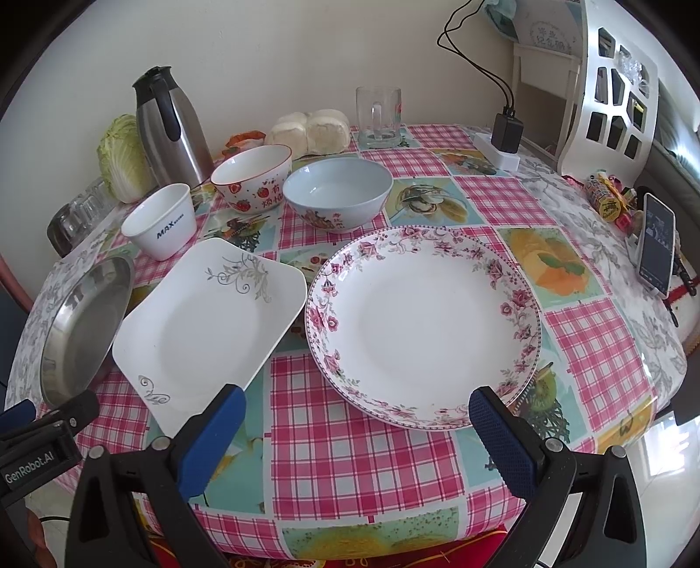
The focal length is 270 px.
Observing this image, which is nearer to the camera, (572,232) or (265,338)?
(265,338)

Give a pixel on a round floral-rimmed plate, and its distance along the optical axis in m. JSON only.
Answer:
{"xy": [425, 323], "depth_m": 0.210}

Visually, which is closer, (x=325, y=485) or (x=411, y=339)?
(x=325, y=485)

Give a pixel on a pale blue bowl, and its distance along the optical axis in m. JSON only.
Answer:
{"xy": [337, 192], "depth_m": 0.288}

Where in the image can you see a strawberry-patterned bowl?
(252, 177)

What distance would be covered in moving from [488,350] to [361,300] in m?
0.112

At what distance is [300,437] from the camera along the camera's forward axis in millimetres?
167

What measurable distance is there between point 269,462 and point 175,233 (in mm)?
294

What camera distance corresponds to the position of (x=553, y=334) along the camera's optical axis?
0.196 meters

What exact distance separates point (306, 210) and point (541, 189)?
390mm

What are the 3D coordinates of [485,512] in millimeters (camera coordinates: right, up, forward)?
(86, -134, 122)

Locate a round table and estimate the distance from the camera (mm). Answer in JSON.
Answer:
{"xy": [372, 445], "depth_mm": 161}

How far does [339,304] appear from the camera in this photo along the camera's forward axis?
218 millimetres

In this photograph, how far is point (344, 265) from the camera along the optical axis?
0.753ft

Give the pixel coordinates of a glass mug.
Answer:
(378, 116)

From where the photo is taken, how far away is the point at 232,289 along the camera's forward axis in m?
0.241

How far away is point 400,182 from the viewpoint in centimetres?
34.5

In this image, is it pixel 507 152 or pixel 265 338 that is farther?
pixel 507 152

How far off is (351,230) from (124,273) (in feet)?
0.978

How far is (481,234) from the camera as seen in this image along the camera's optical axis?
0.273 m

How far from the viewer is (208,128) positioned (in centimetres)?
48.1

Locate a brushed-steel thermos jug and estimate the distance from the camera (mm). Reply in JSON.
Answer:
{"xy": [168, 129], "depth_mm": 284}

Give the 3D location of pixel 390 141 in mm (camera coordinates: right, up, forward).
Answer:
(65, 307, 424)
